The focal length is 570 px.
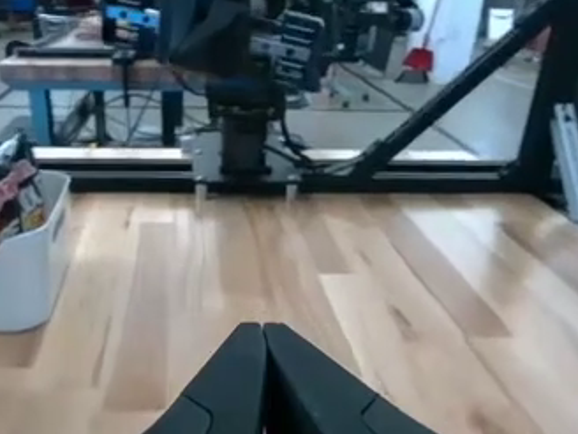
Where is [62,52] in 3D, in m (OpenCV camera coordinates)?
(-0.708, -0.515, 1.738)

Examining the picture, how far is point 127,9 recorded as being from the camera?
47.3 centimetres

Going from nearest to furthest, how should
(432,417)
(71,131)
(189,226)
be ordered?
1. (432,417)
2. (189,226)
3. (71,131)

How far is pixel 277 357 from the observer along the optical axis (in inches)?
3.47

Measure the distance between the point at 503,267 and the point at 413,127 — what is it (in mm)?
222

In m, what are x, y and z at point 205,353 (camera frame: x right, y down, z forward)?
(-0.060, 0.097, 0.396)

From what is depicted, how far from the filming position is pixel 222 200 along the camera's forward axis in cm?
67.1

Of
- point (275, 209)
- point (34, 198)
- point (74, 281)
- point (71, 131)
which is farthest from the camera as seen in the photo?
point (71, 131)

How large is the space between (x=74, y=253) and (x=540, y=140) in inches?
22.03

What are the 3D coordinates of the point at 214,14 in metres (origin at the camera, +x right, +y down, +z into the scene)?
(-0.058, -0.153, 0.439)

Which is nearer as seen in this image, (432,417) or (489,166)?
(432,417)

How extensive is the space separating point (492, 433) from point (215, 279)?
24.6cm

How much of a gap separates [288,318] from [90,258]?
0.200m

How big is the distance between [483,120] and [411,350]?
12.248 feet

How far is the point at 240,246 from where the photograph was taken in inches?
22.17

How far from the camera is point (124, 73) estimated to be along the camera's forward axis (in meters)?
1.610

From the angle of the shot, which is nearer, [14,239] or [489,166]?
[14,239]

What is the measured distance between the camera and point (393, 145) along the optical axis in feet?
2.348

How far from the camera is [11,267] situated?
36.8 centimetres

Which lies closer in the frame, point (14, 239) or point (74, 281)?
point (14, 239)

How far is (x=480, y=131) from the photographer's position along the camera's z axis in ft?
12.176

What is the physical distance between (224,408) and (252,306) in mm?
395

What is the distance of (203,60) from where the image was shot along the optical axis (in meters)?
0.431
